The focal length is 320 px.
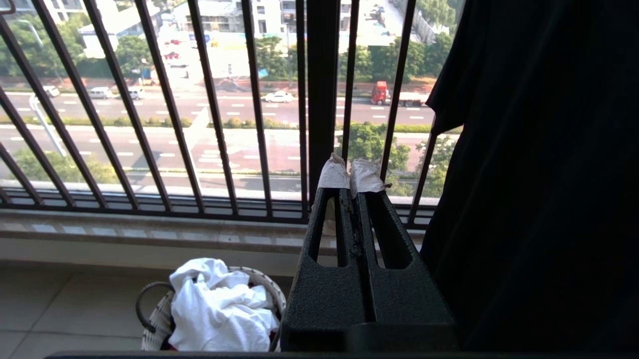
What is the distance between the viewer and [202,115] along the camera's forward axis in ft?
3.290

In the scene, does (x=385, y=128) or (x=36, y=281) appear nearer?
(x=385, y=128)

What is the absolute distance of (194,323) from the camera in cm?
82.6

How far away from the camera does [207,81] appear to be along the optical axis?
90.4 cm

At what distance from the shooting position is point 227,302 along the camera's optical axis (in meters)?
0.882

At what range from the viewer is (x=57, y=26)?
84.5 centimetres

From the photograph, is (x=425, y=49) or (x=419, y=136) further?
(x=419, y=136)

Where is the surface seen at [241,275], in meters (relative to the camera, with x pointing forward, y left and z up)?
(1.005, 0.249, -0.296)

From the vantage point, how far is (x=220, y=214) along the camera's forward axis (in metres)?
1.222

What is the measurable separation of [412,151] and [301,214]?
1.514 feet

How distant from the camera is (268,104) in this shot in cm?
97.4

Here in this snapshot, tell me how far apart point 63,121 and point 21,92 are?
0.125 m

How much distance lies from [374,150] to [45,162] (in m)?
1.130

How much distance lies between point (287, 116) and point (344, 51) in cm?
26.1

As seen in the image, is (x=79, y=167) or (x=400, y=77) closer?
(x=400, y=77)

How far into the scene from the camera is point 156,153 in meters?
1.113

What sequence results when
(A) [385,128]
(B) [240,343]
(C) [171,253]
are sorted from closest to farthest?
(B) [240,343] < (A) [385,128] < (C) [171,253]

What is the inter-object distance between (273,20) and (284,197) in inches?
25.24

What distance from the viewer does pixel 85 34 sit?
0.856 metres

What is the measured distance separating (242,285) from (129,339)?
1.981 ft

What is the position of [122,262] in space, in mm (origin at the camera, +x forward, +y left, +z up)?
(1330, 819, -338)

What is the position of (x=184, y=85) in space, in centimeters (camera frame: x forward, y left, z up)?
(93.8, 39.6, 27.1)

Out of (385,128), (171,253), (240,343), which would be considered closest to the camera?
(240,343)
